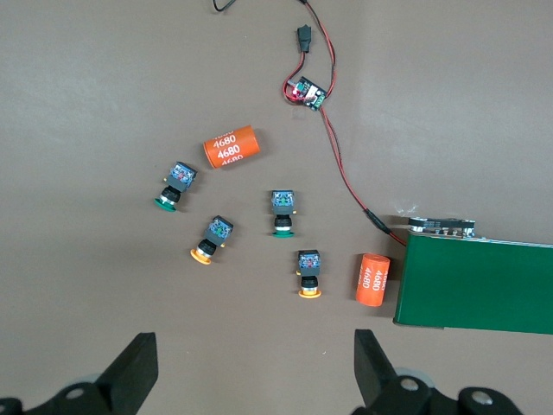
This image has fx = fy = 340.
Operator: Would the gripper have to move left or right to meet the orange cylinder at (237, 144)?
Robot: Pretty sure it's left.
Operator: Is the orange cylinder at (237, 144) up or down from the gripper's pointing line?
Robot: In the tool frame, pointing straight at the orange cylinder at (237, 144) requires the gripper to move up.
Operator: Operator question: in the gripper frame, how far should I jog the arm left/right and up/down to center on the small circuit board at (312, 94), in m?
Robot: The gripper should go 0.062 m right and 0.215 m up.
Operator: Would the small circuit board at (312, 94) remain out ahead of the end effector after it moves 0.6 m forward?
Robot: no
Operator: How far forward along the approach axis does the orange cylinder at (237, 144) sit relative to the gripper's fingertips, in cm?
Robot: Around 36.1 cm forward.
